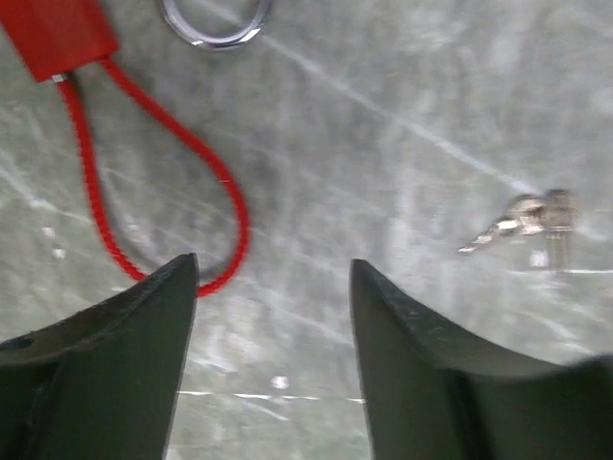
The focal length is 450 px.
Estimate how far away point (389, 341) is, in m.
0.090
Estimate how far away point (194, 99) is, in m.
0.188
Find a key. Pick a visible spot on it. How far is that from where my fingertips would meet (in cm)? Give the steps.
Where the fingertips would meet: pixel (274, 267), depth: about 14.9 cm
Key: pixel (559, 211), depth: about 21.4 cm
Ahead = object depth - fingertip depth = 21.4 - 14.9 = 6.5 cm
Right of the fingertips: about 13.5 cm
Down from the fingertips: about -1.9 cm
Total distance = sqrt(ahead^2 + right^2 + down^2) = sqrt(6.5^2 + 13.5^2 + (-1.9)^2) = 15.1 cm
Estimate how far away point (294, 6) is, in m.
0.182
